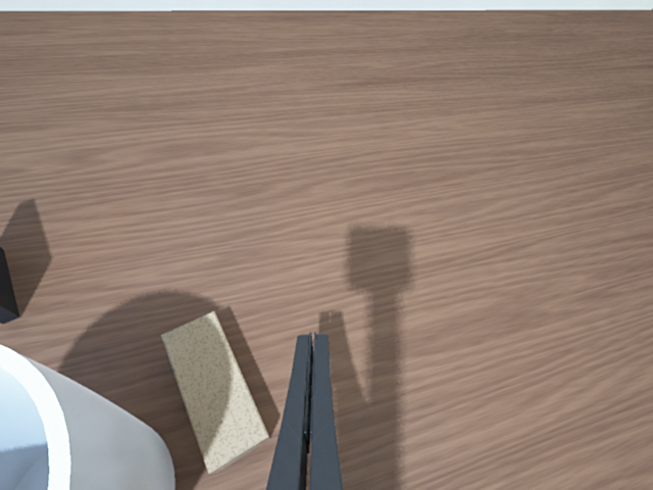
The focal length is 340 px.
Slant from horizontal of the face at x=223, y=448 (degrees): 0
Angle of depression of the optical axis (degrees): 56
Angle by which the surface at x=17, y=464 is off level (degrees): 85
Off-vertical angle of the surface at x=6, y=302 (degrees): 0
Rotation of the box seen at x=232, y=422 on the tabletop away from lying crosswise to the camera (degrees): 59
